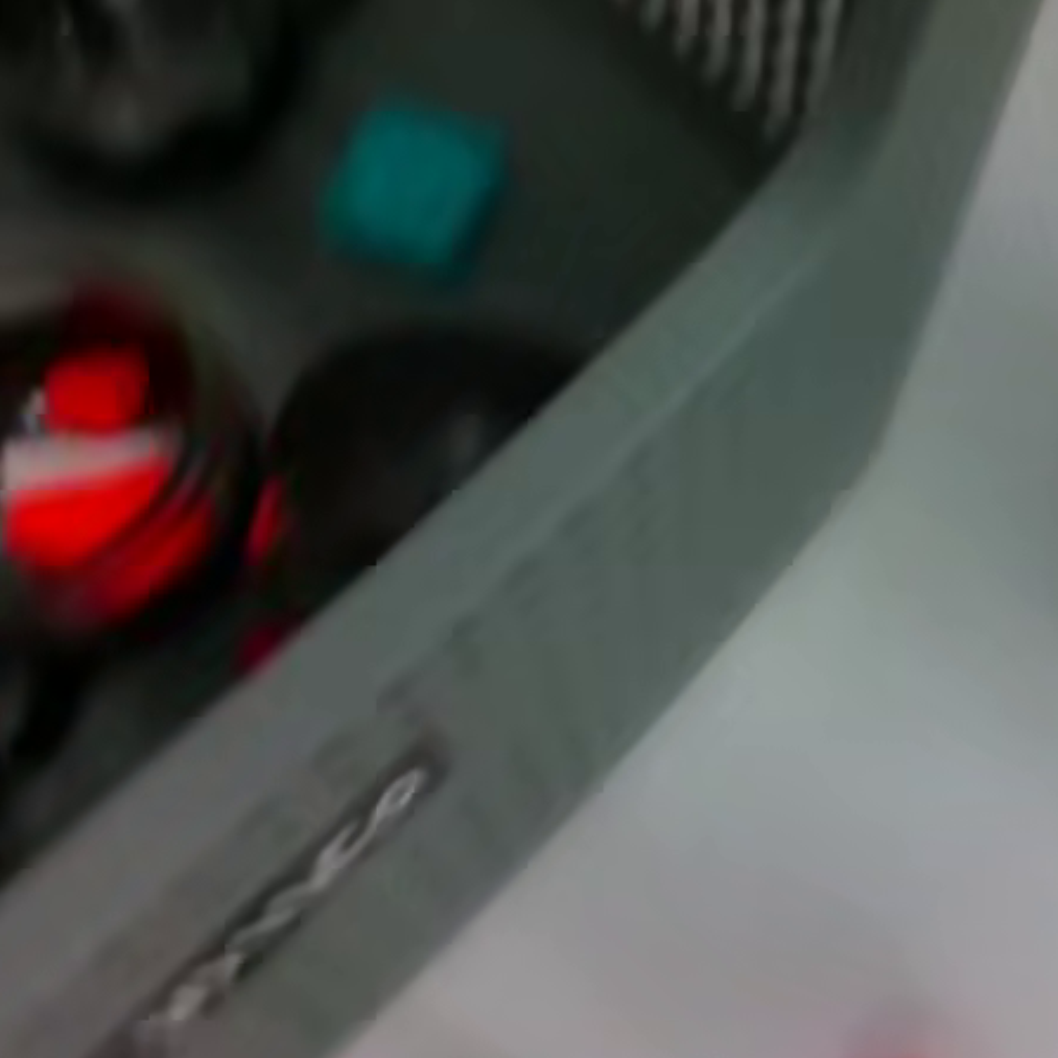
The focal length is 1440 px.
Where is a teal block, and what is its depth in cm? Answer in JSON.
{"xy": [410, 183], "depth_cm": 35.8}
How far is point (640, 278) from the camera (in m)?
0.361
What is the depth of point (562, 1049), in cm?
29.9
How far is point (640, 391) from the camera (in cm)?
17.5
